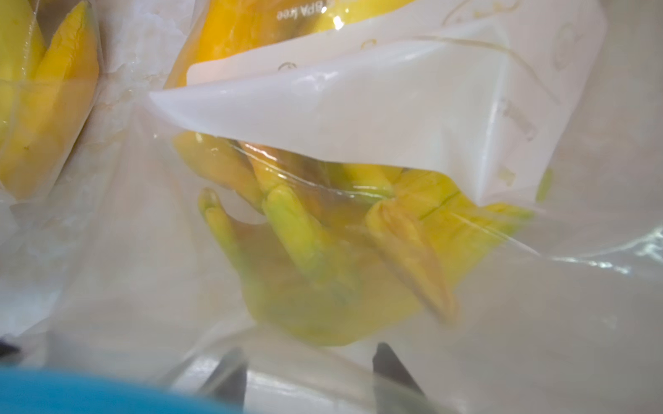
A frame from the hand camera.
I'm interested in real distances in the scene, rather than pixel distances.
the spot at pixel 399,382 / the spot at pixel 81,250 distance: 257 mm
depth at the spot at pixel 116,44: 231 mm
the spot at pixel 81,250 depth value: 210 mm
estimated 3D distance, the spot at pixel 369,387 to the spot at pixel 116,44: 325 mm
the spot at pixel 24,79 depth (from camera): 180 mm
camera range to the spot at pixel 399,382: 78 mm
depth reading for the spot at pixel 47,272: 210 mm
